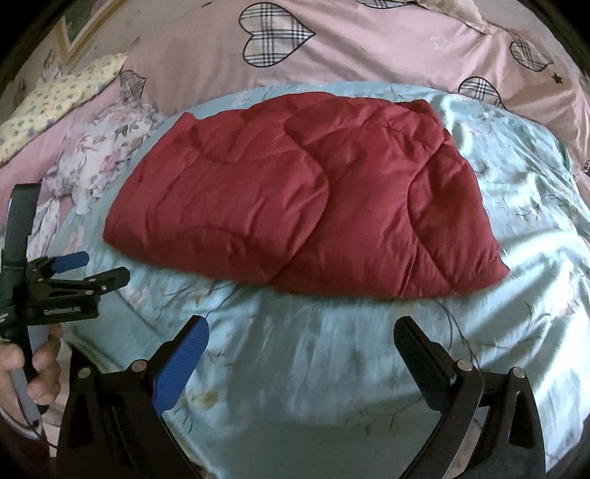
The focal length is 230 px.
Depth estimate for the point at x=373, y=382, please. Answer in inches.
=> 5.6 in
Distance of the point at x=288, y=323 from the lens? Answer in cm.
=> 19.8 cm
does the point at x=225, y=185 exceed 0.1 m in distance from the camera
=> yes
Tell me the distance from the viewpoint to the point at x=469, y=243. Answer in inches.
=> 5.0 in
